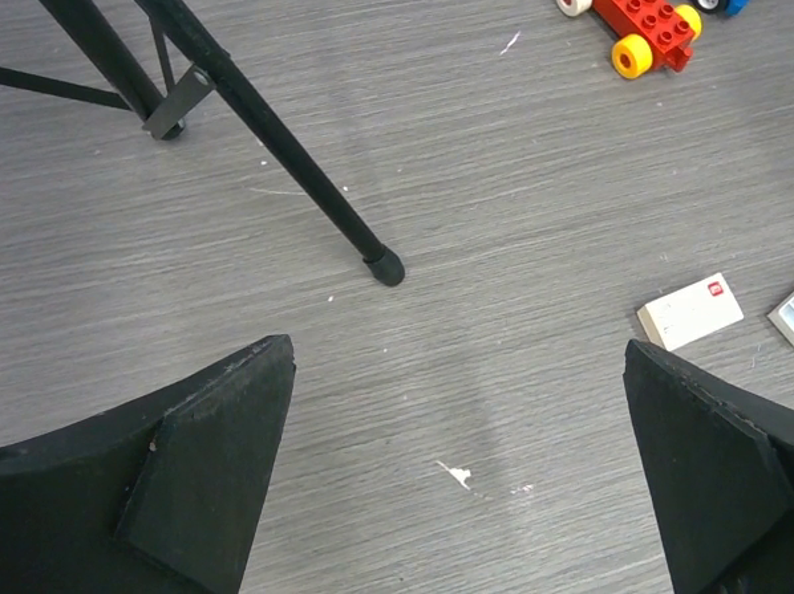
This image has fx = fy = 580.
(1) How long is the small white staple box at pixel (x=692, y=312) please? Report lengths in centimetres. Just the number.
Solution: 5.8
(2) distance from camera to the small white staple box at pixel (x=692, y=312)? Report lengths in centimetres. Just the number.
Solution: 34.2
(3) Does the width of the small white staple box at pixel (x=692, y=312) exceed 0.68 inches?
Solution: yes
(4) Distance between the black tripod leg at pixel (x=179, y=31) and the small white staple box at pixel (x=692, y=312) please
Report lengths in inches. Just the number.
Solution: 11.7
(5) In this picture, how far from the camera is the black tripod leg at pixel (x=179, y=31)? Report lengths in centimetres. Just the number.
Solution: 20.8
